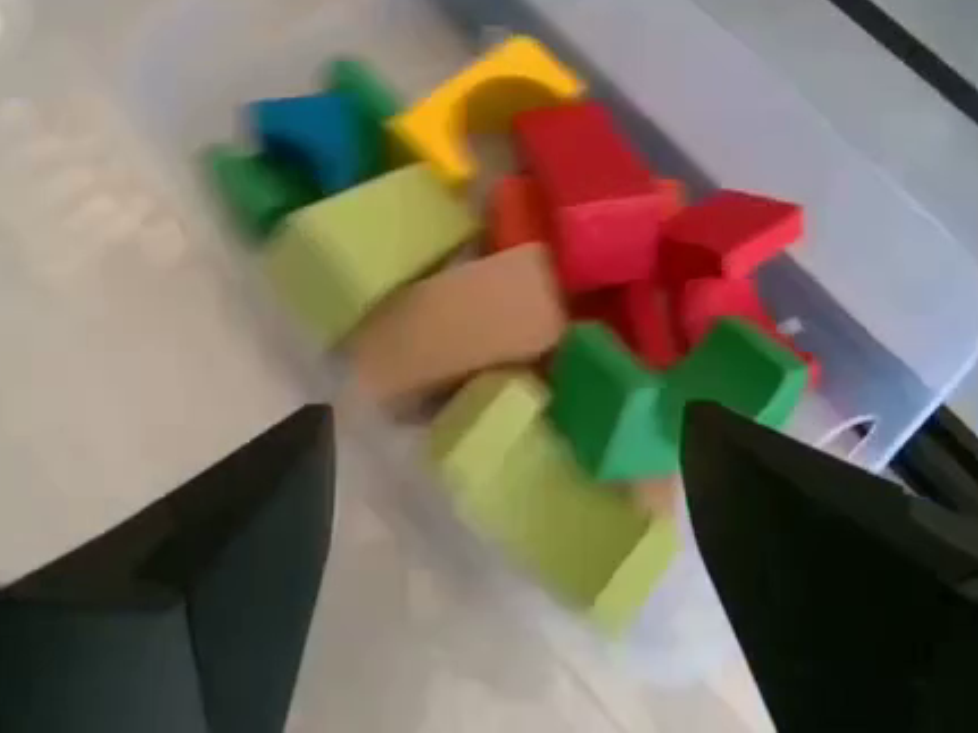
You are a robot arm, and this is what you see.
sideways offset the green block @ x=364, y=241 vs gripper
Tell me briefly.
Just about 2.8 cm left.
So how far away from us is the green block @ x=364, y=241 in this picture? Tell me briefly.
Somewhere near 19.2 cm.
